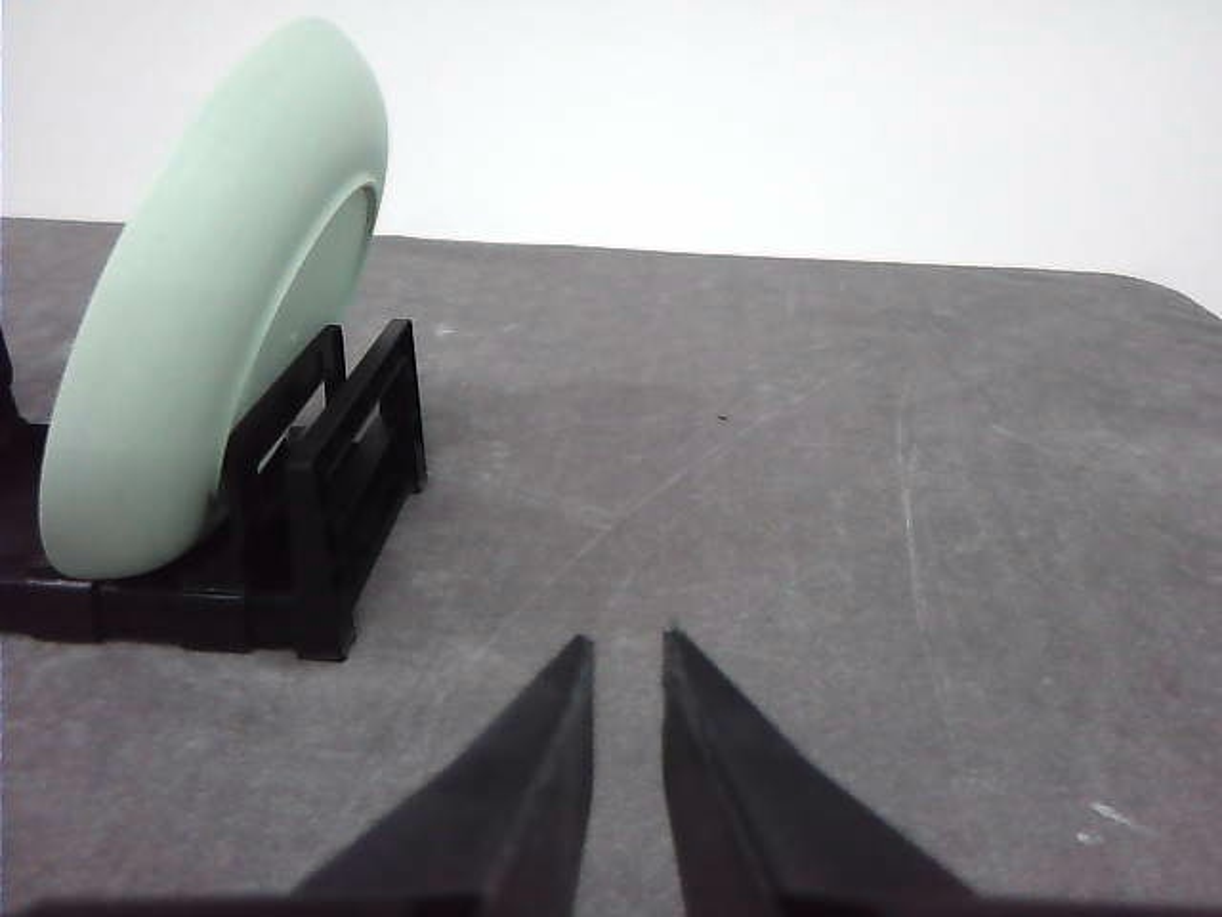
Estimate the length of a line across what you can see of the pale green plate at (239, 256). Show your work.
Actual size: about 17.4 cm
Edge pixels: (49, 559), (363, 64)
Size in pixels = sqrt((363 - 49)^2 + (559 - 64)^2) = 586 px
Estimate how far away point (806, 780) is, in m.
0.084
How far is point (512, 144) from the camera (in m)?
0.684
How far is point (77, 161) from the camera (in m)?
0.695
